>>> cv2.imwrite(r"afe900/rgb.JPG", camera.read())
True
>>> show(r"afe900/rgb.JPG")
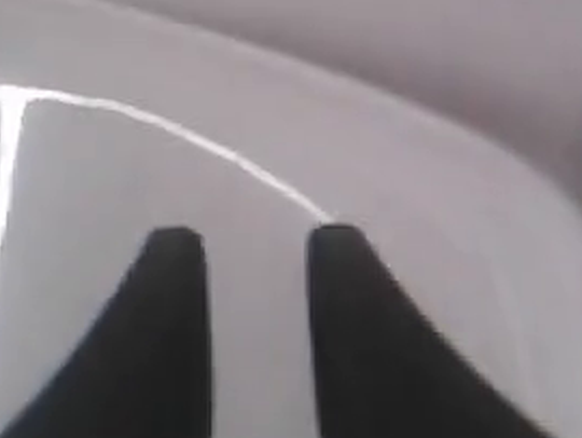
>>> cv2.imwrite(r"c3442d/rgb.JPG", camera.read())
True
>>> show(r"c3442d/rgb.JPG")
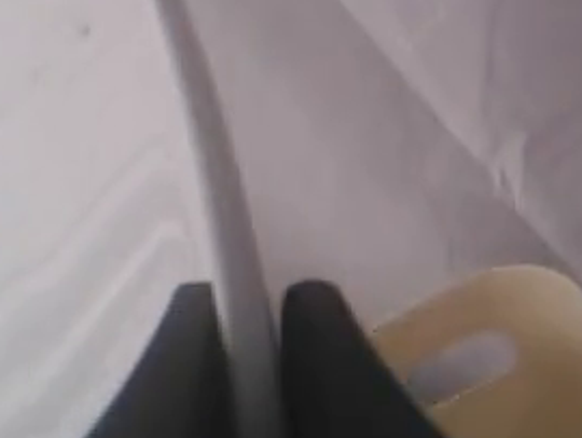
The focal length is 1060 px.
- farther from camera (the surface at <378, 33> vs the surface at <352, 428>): surface at <378, 33>
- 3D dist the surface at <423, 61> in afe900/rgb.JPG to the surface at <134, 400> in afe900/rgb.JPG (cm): 13
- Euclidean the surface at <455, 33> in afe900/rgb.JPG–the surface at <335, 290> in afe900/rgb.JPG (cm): 10
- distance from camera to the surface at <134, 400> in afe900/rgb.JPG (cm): 10
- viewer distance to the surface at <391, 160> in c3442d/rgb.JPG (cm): 60
